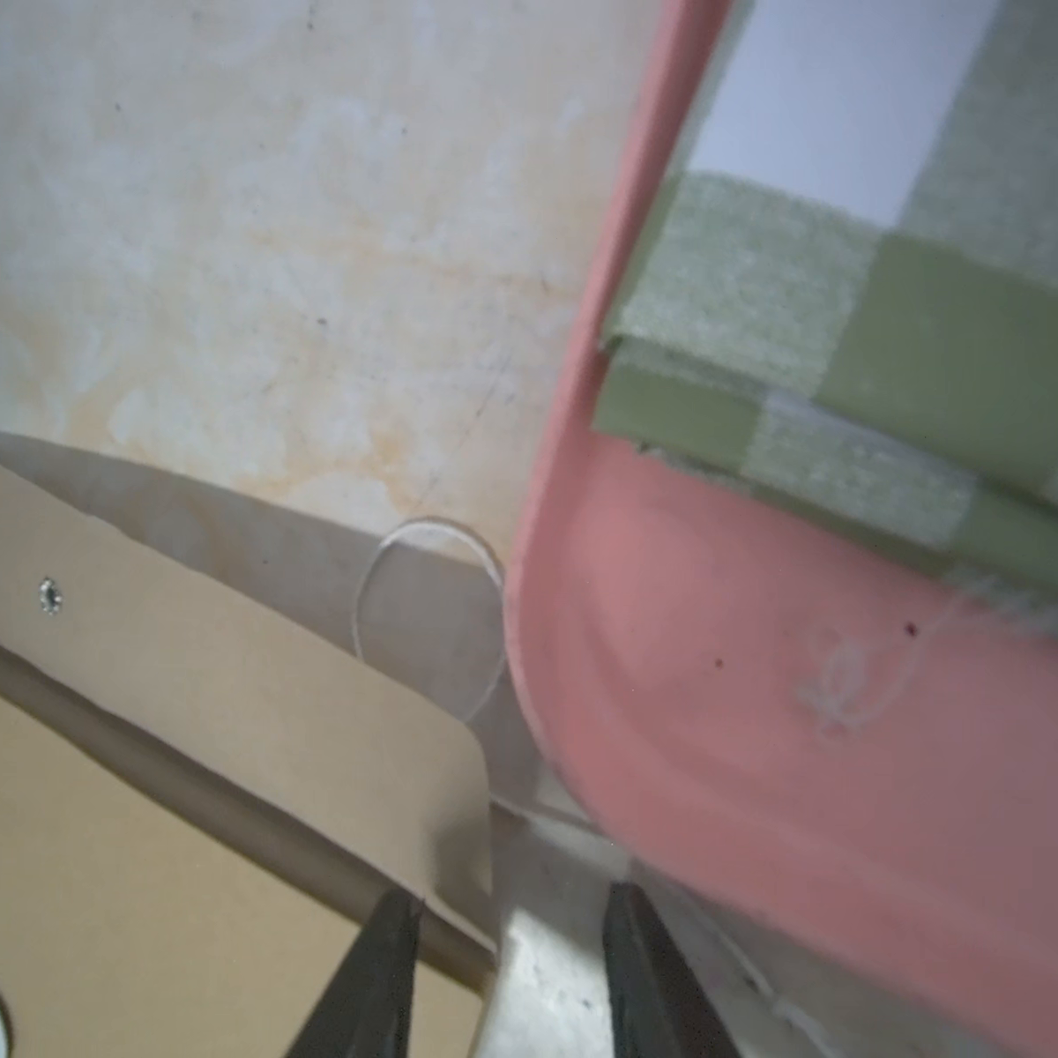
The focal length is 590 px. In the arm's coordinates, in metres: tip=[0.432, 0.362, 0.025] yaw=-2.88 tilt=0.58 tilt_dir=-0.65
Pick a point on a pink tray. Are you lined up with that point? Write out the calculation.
Pink tray: at (823, 779)
Where the gripper would land: (529, 882)
Gap right in the picture ≈ 0.044 m
Gap up in the picture ≈ 0.022 m
Picture right, in the arm's axes = (cos(yaw), sin(yaw)) = (cos(-2.88), sin(-2.88)) = (-0.966, -0.259)
Picture up, in the arm's axes = (-sin(yaw), cos(yaw)) = (0.259, -0.966)
Move = gap right × picture right + gap up × picture up = 0.044 × (-0.966, -0.259) + 0.022 × (0.259, -0.966) = (-0.037, -0.033) m
Target = tip + move = (0.432, 0.362) + (-0.037, -0.033) = (0.395, 0.329) m
Distance to move = √((-0.037)² + (-0.033)²) = 0.050 m
Lined up (within 0.02 m)? 0.050 ≥ 0.02, so no
